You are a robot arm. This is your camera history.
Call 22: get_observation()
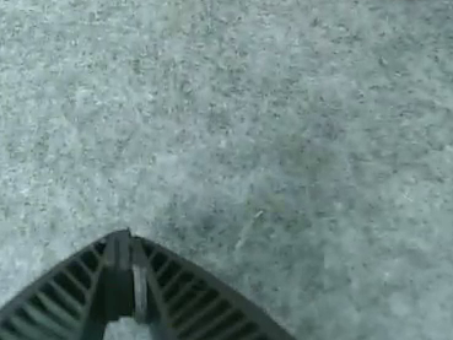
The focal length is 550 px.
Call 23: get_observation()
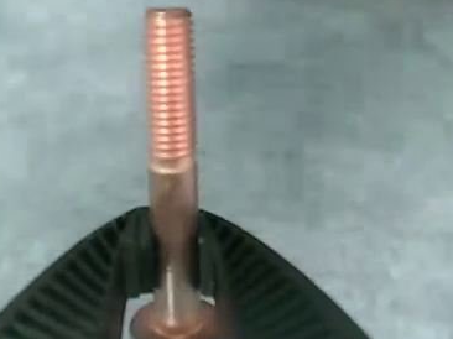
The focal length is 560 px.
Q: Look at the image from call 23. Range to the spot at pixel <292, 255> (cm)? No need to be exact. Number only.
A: 18
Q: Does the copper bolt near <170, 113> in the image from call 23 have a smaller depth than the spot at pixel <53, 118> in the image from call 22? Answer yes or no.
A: yes
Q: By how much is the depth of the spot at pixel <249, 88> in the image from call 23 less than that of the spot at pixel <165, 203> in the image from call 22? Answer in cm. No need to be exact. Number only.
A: 3
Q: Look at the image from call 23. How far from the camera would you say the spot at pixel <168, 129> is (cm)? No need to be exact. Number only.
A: 12
